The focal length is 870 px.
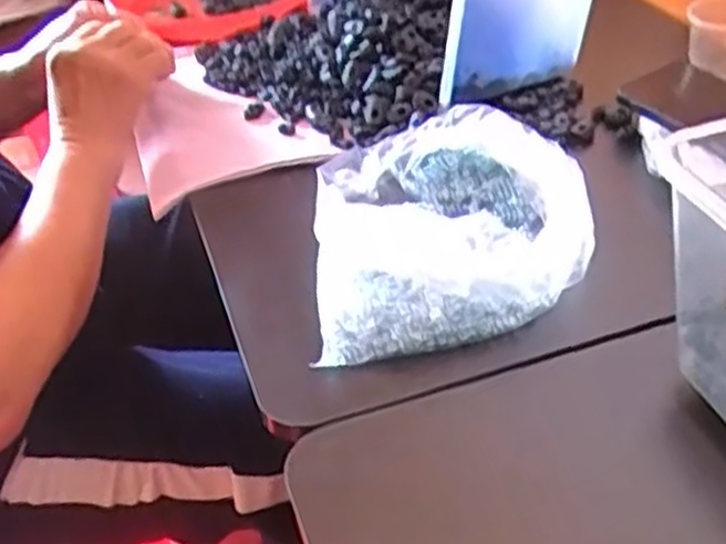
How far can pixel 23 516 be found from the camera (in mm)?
698

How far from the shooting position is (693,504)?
47.0 centimetres

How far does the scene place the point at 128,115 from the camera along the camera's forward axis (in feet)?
2.45

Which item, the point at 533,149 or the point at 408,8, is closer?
the point at 533,149

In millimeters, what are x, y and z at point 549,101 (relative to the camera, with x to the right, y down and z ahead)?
(161, -148, 753)

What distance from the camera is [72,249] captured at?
2.106 ft

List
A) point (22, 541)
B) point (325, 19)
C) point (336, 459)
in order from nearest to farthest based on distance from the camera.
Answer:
point (336, 459), point (22, 541), point (325, 19)

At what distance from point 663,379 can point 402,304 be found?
6.23 inches

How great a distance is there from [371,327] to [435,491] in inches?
4.56

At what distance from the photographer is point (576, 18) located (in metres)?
0.75

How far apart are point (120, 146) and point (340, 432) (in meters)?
0.37

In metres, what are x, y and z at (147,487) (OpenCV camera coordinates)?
(-0.176, 0.176, 0.703)

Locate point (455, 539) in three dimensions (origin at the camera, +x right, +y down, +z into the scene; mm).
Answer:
(45, 130, 422)

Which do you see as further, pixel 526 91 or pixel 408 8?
pixel 408 8

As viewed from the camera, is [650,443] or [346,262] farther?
[346,262]

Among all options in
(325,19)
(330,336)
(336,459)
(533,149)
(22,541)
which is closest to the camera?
(336,459)

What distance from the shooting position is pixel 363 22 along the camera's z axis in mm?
821

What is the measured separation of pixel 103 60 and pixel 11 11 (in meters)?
1.17

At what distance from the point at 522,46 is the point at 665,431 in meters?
0.38

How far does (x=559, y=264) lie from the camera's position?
0.55 metres

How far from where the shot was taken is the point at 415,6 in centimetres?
88.7

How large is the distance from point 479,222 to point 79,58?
381mm

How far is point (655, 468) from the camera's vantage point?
47.8 centimetres
